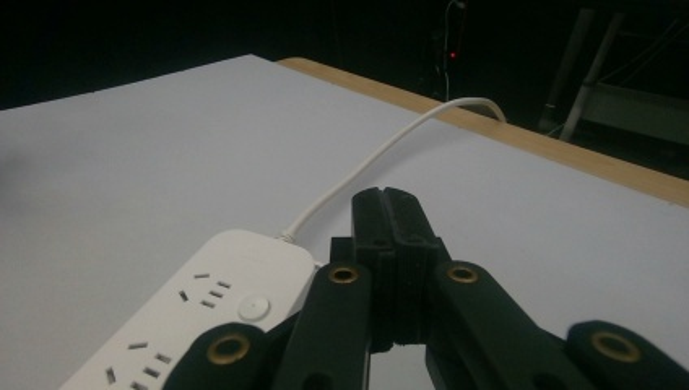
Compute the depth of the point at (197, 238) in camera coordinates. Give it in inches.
From where the picture was taken, the point at (197, 238) is about 9.9 inches away.
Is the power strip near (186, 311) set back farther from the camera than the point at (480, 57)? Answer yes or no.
No
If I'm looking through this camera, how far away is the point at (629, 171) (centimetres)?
Looking through the camera, the point at (629, 171) is about 36.4 centimetres away.
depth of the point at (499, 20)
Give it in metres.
Looking through the camera, the point at (499, 20) is about 1.751 metres away.
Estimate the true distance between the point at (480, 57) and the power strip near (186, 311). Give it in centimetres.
The Euclidean distance from the point at (480, 57) to the power strip near (186, 311) measures 205.9 centimetres.
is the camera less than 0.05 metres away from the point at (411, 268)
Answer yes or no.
No
